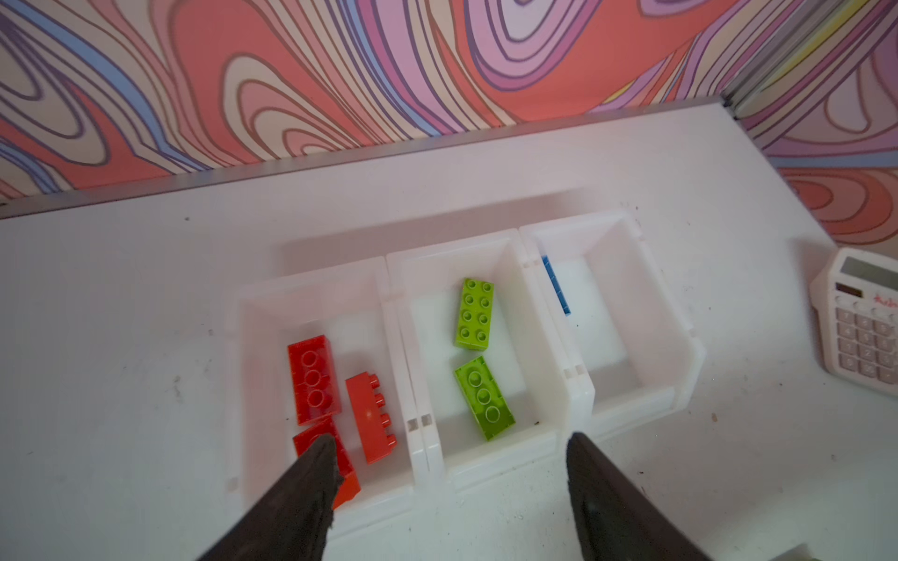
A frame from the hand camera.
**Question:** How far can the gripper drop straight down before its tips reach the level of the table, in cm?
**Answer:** 21.1

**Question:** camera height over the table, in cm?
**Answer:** 31.7

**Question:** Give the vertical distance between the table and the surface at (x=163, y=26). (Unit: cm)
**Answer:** 12.8

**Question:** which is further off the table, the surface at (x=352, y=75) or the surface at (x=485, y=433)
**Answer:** surface at (x=352, y=75)

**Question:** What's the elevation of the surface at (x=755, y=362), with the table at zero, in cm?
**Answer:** 0.0

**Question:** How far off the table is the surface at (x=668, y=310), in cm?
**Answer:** 7.0

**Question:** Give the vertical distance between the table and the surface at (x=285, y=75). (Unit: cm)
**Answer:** 8.1

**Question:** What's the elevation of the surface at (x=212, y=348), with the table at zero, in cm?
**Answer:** 0.0

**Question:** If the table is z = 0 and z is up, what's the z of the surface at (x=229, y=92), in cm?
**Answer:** 6.9

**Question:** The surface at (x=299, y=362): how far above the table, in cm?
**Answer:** 2.4

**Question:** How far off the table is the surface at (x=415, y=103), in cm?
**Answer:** 3.3

